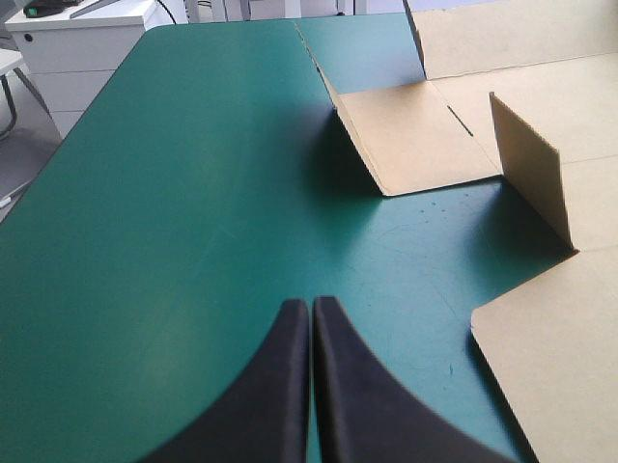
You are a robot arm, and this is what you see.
Q: Which sits closer to the camera, the spot at <25, 384> or the spot at <519, 221>, in this frame?
A: spot at <25, 384>
Q: Distance of the spot at <293, 66> from the lens, in centimeters?
A: 59.0
Q: Which one is closer to the lens, the spot at <208, 246> or the spot at <603, 307>, in this image?
A: spot at <603, 307>
